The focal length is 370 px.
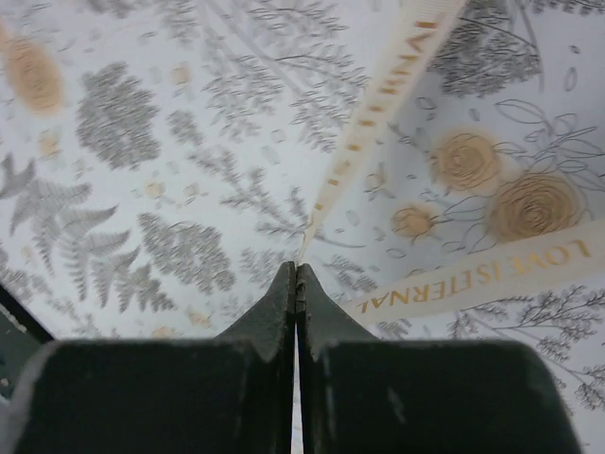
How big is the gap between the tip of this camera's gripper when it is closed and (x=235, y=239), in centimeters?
8.9

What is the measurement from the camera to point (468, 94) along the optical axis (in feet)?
0.54

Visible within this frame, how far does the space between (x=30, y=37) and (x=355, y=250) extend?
222 mm

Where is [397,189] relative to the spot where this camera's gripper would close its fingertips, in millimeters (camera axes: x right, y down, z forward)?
(51, -37, 40)

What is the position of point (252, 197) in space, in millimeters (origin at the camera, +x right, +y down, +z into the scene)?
(-28, -18, 213)

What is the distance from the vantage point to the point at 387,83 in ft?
0.56

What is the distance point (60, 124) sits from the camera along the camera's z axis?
22.9 centimetres

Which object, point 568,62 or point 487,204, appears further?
point 487,204

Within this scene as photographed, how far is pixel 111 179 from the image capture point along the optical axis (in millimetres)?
236

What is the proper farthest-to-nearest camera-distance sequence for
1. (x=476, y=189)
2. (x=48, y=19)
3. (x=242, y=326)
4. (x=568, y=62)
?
(x=48, y=19) > (x=476, y=189) > (x=568, y=62) > (x=242, y=326)

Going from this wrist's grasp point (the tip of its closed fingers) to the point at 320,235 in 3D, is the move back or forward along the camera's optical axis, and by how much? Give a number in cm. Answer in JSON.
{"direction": "forward", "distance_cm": 6.2}

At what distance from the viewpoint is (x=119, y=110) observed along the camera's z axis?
214 millimetres

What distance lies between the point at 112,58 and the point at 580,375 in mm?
313

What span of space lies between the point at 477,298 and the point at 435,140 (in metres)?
0.09

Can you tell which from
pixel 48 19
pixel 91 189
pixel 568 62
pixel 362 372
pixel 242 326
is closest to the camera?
pixel 362 372

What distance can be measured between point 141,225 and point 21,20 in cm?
13.2

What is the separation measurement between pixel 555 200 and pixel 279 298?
0.14 metres

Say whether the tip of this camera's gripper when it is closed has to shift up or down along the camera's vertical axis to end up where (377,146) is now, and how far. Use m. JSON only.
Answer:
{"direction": "up", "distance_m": 0.058}

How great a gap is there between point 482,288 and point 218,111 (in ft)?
0.56

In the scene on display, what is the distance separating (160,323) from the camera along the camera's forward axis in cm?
27.9

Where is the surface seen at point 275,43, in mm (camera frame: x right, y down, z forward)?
(-12, -88, 176)

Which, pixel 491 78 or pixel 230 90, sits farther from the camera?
pixel 230 90

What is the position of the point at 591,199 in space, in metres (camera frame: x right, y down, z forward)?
(0.132, -0.013, 0.167)

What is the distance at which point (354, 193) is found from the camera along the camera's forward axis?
0.644ft

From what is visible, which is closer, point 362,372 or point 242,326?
point 362,372

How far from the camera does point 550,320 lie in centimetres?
19.6

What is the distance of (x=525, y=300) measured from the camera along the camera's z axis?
0.20 meters
